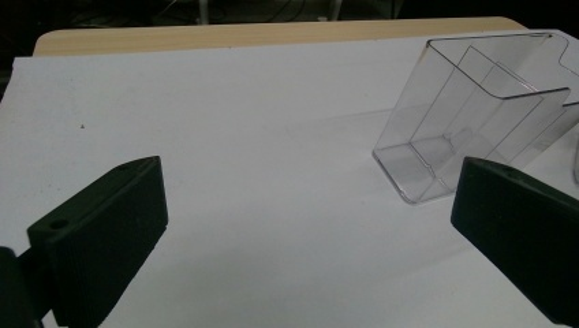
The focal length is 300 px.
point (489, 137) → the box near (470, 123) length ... 21 millimeters.
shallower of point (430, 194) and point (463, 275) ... Point (463, 275).
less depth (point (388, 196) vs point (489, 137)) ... Point (489, 137).
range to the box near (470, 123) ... 171 millimeters.
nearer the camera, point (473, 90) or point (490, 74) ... Point (473, 90).
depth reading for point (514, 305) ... 189 millimeters.
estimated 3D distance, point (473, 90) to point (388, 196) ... 99 millimeters.
